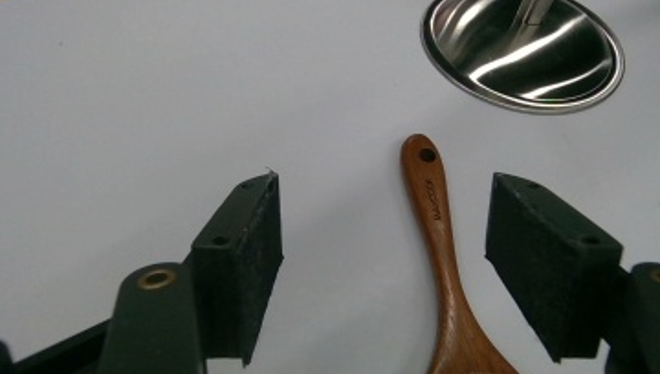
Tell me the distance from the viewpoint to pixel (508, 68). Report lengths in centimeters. 26.3
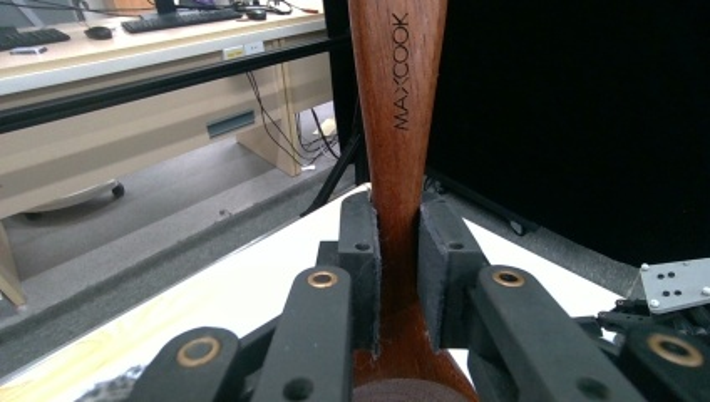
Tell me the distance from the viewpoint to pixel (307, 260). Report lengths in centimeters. 54.0
